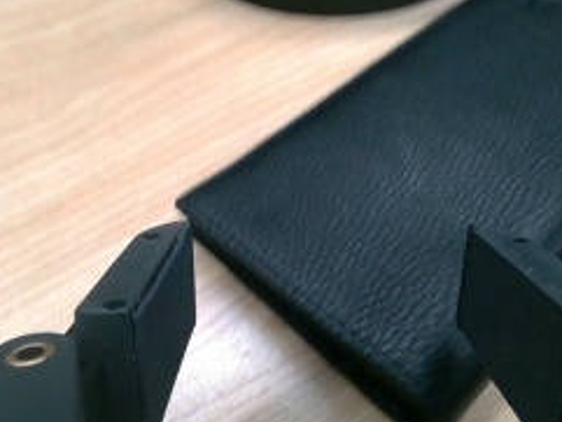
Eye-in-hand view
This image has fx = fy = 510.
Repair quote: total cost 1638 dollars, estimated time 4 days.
Input: Which lies at the greater depth: the spot at (12, 262) or the spot at (544, 334)? Tell me briefly.
Output: The spot at (12, 262), by depth.
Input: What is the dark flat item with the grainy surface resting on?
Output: On the table
Input: How far from the camera would you say the wallet at pixel (462, 197) is? [centimeters] Tell me briefly.
Output: About 15.4 centimetres.
Input: Which is nearer in depth, the spot at (339, 54) or the spot at (490, 276)? Tell me briefly.
Output: the spot at (490, 276)
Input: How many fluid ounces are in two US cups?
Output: There are 16 US fluid ounces in two US cups.
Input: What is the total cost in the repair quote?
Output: 1638 dollars
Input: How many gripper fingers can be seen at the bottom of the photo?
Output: Two gripper fingers can be seen.
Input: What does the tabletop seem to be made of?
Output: It seems to be made of light wood or a wood-look laminate.
